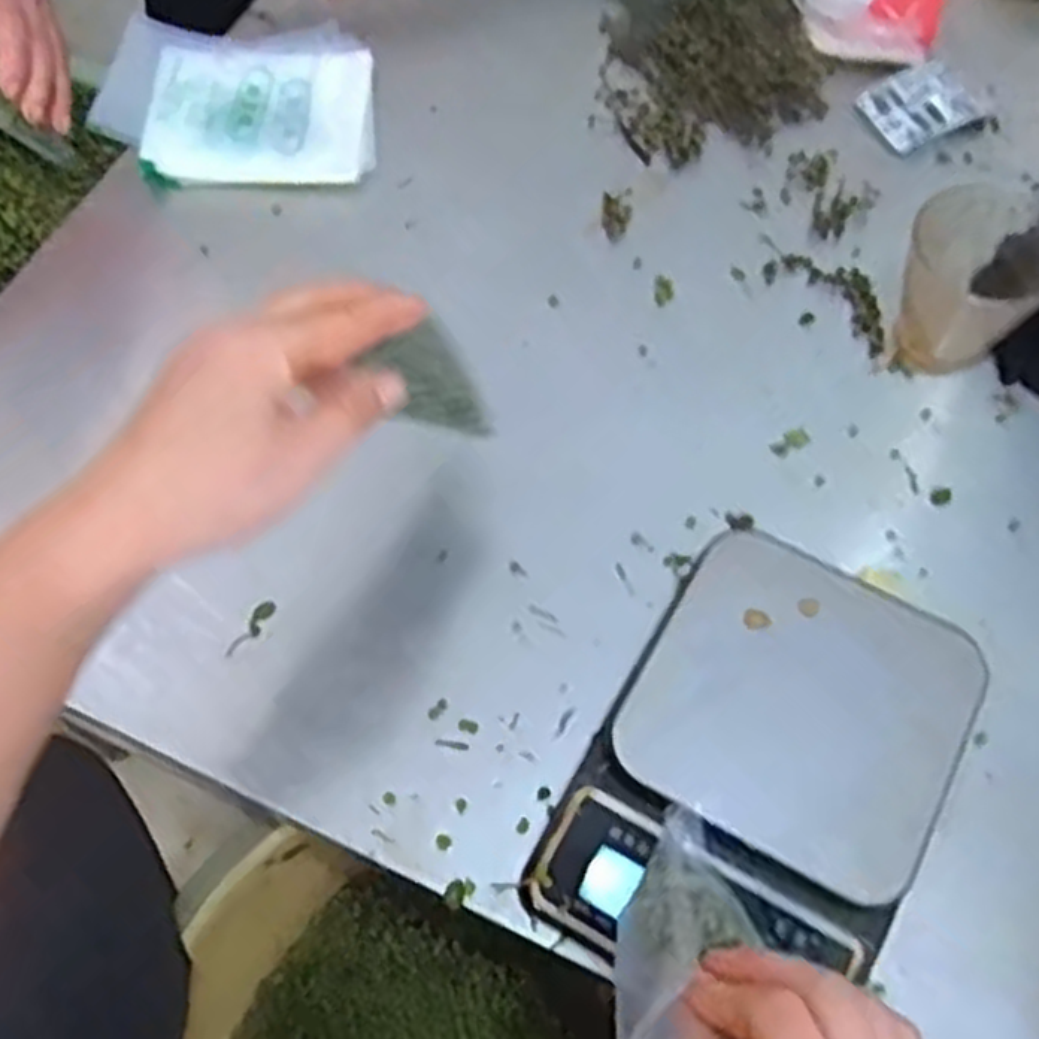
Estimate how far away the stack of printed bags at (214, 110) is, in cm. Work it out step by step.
Opposite edges: (92, 102), (374, 115)
True span ~ 19.2 cm
Apparent span = sqrt((374 - 92)**2 + (115 - 102)**2) = 282 px
Focal length ~ 1090 px
Distance from the camera = focal length * true span / apparent span = 1090 * 19.2 / 282 = 74.2 cm
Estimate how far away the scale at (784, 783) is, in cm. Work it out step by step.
Opposite edges: (806, 551), (603, 962)
True span ~ 22.0 cm
Apparent span = sqrt((806 - 603)**2 + (962 - 551)**2) = 458 px
Distance from the camera = focal length * true span / apparent span = 1090 * 22.0 / 458 = 52.4 cm
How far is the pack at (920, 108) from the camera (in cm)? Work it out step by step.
Opposite edges: (872, 128), (964, 87)
True span ~ 7.0 cm
Apparent span = sqrt((964 - 872)**2 + (128 - 87)**2) = 101 px
Distance from the camera = focal length * true span / apparent span = 1090 * 7.0 / 101 = 75.5 cm
